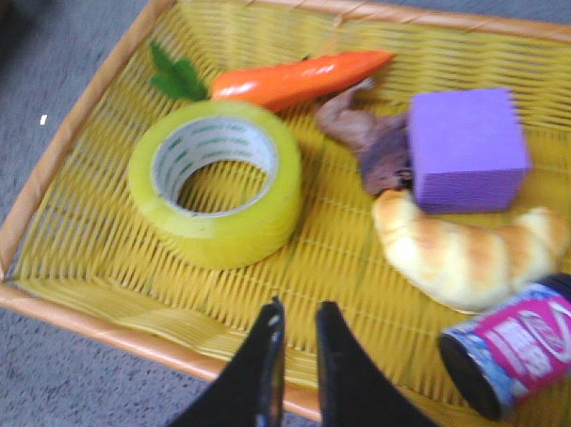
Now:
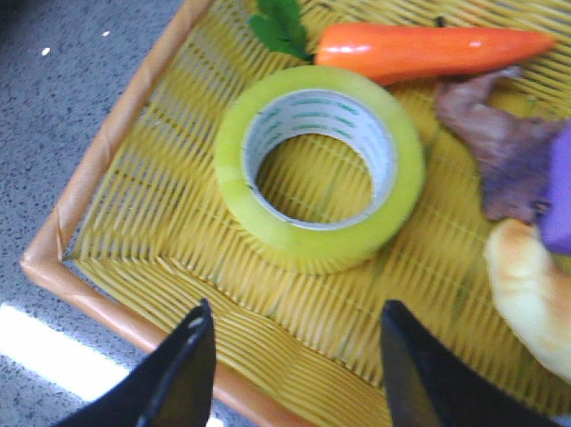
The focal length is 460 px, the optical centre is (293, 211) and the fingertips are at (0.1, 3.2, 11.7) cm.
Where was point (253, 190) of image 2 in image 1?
[163, 198]
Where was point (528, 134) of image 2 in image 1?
[385, 123]
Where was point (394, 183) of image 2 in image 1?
[277, 171]
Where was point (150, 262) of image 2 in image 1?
[87, 280]
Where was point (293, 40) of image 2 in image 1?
[194, 92]
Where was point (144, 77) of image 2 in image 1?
[66, 132]
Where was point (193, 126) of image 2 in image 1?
[116, 167]
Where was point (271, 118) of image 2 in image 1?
[176, 146]
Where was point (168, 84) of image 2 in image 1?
[88, 135]
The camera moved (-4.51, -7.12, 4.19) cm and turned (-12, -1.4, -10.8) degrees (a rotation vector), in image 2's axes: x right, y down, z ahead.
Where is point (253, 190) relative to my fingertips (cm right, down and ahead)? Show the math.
Match in image 1: (163, 198)
Lens distortion: small
Corrected for the turn = (163, 198) rotated by (12, 1.4, 10.8) degrees = (185, 76)
Shift in y = 76 - 190 = -114 px
Pixels from centre = 76 - 211 = -135 px
Depth = (focal length * move down - pixels from centre * move ahead) / shift = (460 * (-7.12) - (-135) * 4.19) / (-114) = (-3275.2 - (-565.65)) / (-114) = -2709.55 / (-114) = 23.8 cm
Right of the camera = (x - centre x) * depth / focal length = (253 - 293) * 23.8 / 460 = -2.1 cm
Down from the camera = (y - centre y) * depth / focal length = (190 - 211) * 23.8 / 460 = -1.1 cm
From the fingertips = (right, down, depth) - fingertips = (-2.1, -1.1, 23.8) - (0.1, 3.2, 11.7) = (-2.2, -4.3, 12.1) cm
Between the fingers? no
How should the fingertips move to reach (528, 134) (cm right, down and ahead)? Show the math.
Match in image 1: (385, 123)
Lens distortion: small
Corrected for the turn = (385, 123) rotated by (12, 1.4, 10.8) degrees = (428, 39)
Shift in x = 428 - 528 = -100 px
Pixels from centre = 428 - 293 = 135 px
Depth = (focal length * move right - pixels from centre * move ahead) / shift = (460 * (-4.51) - 135 * 4.19) / (-100) = (-2074.6 - 565.65) / (-100) = -2640.25 / (-100) = 26.4 cm
Right of the camera ≈ 13.3 cm
Down from the camera ≈ -4.4 cm
From the fingertips = (right, down, depth) - fingertips = (13.3, -4.4, 26.4) - (0.1, 3.2, 11.7) = (13.2, -7.6, 14.7) cm
Between the fingers? no
